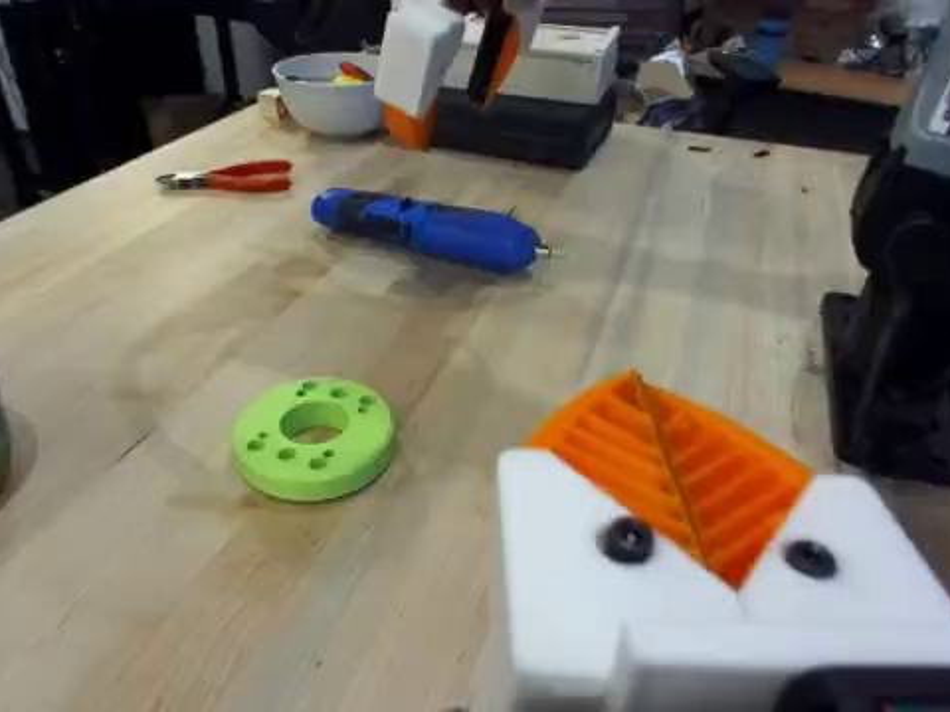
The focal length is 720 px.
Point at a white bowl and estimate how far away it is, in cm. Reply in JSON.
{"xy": [335, 109], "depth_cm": 80.4}
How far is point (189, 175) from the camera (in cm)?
72.8
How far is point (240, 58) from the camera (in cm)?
264.5
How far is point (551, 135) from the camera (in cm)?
77.1
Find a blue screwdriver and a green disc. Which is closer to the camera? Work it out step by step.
Blue screwdriver: at (479, 238), depth ≈ 56.9 cm
Green disc: at (331, 412), depth ≈ 41.8 cm
Compare the depths: 41.8 < 56.9
Closer: green disc
